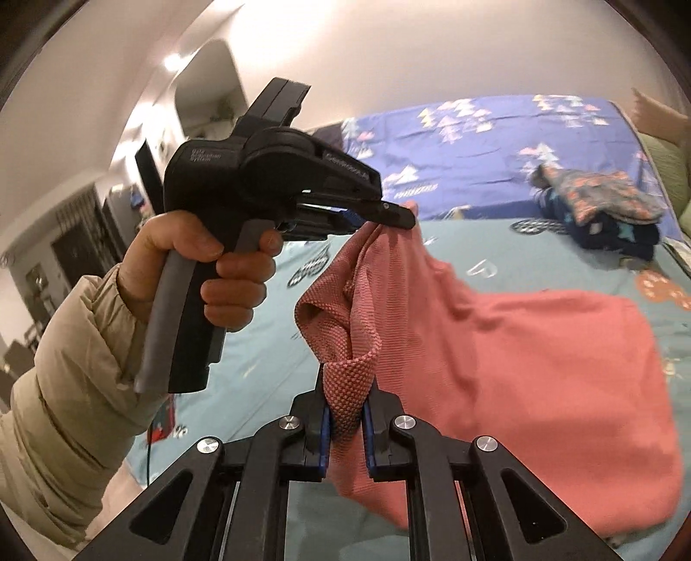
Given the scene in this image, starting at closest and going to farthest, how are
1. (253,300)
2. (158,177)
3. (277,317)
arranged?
1. (253,300)
2. (277,317)
3. (158,177)

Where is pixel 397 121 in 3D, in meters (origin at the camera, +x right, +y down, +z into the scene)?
(0.236, -0.842, 1.031)

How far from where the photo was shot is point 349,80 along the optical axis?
1045mm

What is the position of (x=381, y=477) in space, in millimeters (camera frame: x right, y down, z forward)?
(10, 54, 68)

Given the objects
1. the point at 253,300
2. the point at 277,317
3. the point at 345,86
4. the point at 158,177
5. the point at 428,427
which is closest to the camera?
the point at 428,427

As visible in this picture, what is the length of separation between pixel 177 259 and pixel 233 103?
357.4 cm

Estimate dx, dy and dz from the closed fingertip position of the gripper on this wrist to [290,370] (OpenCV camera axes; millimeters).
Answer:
(-68, 44, 170)

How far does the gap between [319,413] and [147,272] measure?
11.3 centimetres

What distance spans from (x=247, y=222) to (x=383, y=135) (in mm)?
1201

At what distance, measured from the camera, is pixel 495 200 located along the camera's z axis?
0.648 meters

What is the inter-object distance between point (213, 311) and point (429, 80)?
1398 mm

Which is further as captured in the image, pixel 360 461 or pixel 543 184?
pixel 543 184

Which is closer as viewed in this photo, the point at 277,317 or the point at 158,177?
the point at 277,317

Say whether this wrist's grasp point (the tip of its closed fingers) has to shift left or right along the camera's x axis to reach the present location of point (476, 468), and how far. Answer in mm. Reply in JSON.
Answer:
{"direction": "right", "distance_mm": 36}

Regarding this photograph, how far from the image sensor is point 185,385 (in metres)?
0.108

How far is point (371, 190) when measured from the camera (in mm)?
141

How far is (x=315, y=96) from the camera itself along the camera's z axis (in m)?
1.167

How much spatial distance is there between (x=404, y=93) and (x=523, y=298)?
1274mm

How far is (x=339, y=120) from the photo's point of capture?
1.209m

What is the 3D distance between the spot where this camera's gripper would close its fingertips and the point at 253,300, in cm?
6.3

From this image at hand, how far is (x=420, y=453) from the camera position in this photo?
66 mm

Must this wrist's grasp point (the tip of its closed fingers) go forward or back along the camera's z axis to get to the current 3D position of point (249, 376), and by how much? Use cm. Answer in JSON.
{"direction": "forward", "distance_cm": 22.9}

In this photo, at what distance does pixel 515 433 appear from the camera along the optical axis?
0.137 m

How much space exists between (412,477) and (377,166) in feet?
3.893

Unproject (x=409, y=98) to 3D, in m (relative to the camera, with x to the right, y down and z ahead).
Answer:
(0.304, -0.995, 1.001)

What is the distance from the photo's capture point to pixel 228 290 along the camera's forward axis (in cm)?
12.2
